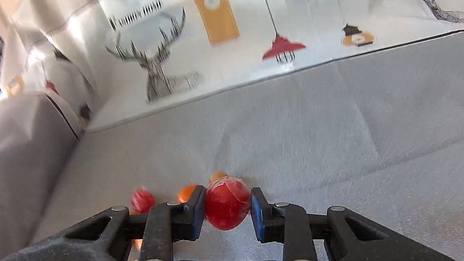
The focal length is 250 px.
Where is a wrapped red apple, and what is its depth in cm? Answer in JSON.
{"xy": [226, 207], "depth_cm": 13.0}
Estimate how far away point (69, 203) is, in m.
0.355
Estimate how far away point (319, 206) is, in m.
0.233
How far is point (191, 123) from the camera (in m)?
0.389
